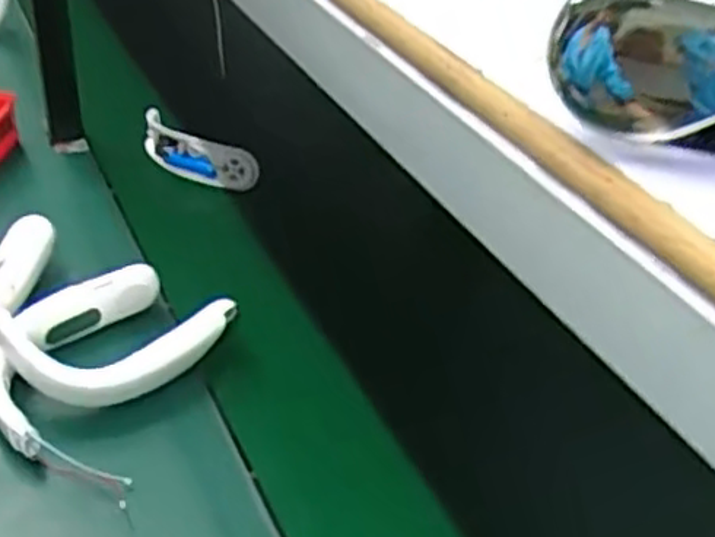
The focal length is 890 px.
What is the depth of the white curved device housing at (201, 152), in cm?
112.7
